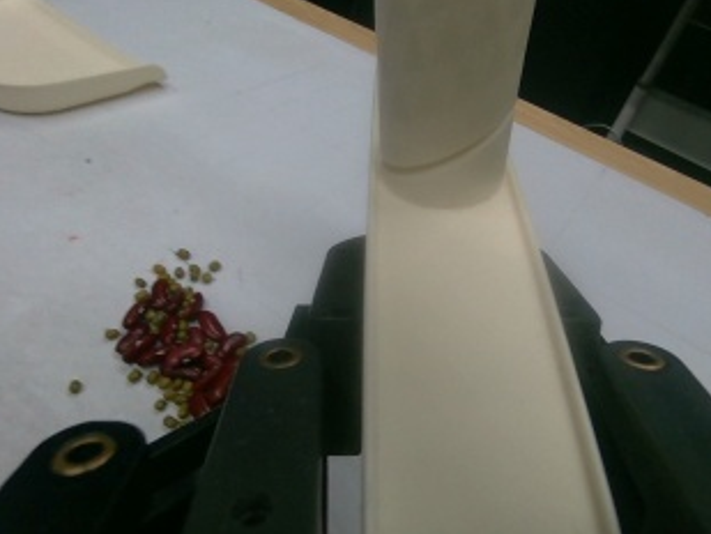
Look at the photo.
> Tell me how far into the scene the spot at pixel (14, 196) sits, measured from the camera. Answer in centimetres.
~25.4 cm
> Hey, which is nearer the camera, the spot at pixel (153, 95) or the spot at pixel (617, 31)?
the spot at pixel (153, 95)
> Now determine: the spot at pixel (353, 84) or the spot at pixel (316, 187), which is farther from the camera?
the spot at pixel (353, 84)
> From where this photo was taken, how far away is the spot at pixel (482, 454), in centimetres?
~6.5 cm
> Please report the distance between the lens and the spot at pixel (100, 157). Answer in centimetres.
~28.7 cm
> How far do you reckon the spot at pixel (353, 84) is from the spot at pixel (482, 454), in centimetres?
~38.5 cm
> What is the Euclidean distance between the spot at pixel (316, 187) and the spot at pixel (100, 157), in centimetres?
~12.0 cm
